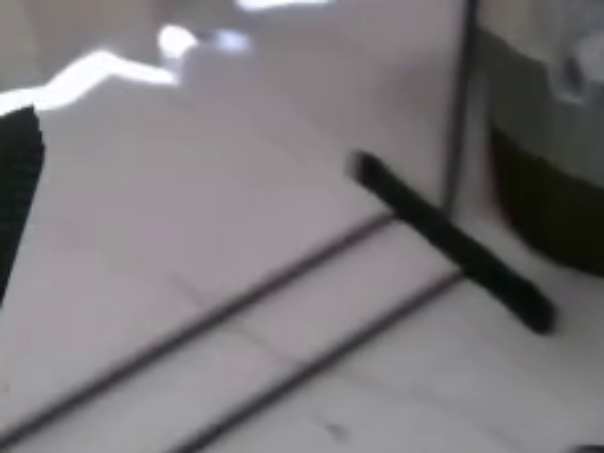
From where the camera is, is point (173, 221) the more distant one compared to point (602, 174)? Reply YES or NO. YES
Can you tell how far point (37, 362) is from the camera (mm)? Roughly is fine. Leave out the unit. 1136
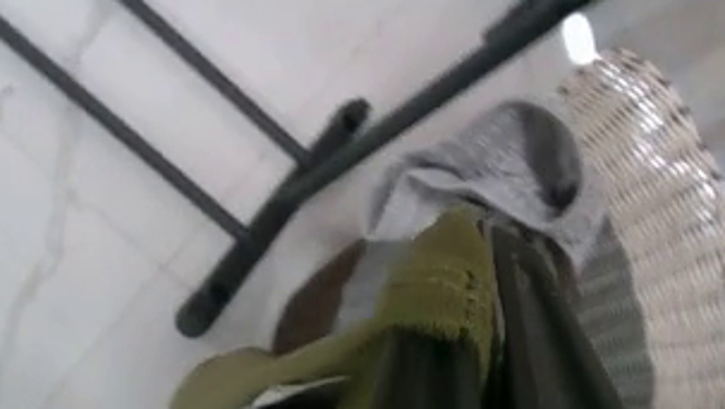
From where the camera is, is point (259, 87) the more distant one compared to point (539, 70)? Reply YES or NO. NO
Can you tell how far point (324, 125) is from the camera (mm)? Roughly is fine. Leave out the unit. 1093
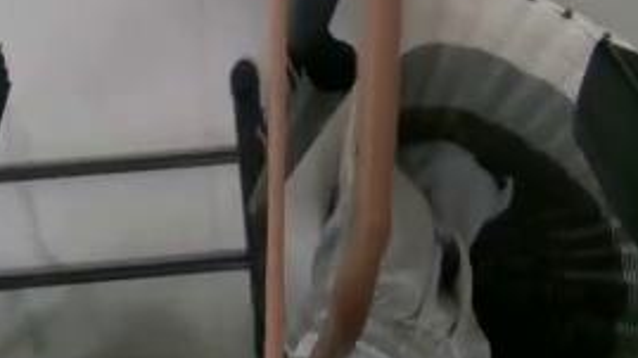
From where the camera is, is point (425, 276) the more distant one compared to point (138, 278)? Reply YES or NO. NO
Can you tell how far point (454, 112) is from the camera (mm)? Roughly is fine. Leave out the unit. 963
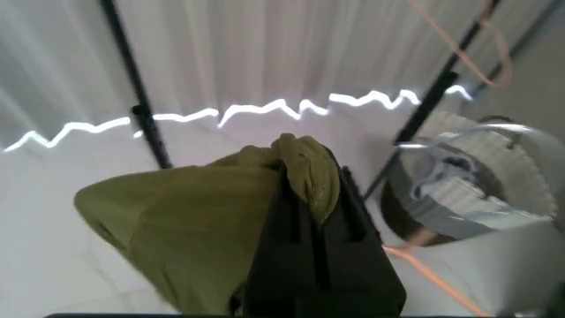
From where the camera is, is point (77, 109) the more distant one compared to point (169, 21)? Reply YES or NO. YES
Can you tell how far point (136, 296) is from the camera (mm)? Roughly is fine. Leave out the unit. 1012
